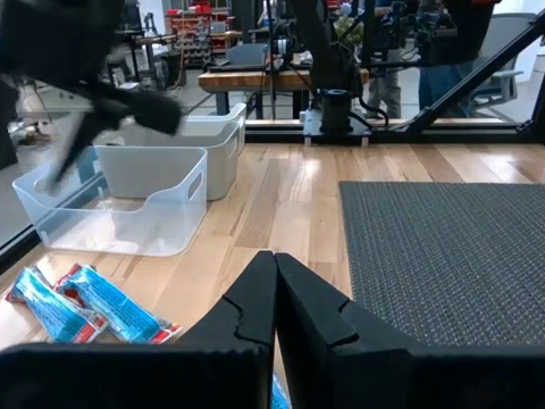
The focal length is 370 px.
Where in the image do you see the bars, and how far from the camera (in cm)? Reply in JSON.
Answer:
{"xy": [90, 312], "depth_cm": 30.0}

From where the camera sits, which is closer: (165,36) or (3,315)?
(3,315)

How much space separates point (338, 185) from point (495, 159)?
288mm

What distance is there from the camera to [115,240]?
0.409 m

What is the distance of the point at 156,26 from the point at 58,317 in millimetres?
5215

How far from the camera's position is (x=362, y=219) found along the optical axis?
0.469 meters

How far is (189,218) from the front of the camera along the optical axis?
1.383ft

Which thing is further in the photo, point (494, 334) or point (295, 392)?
point (494, 334)

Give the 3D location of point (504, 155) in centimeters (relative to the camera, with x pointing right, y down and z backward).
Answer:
(40.0, -8.5, -66.2)

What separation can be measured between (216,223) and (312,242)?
0.419 ft

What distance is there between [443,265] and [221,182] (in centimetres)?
30.0

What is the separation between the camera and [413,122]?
72.9 cm

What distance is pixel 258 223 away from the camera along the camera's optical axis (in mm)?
467

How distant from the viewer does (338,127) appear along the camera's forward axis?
0.748 m

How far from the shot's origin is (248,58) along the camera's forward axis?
2.172 meters

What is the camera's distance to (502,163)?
2.066 feet

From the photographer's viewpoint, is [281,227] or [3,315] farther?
[281,227]

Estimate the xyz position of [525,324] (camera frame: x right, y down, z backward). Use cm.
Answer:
(20.6, 9.8, -31.3)
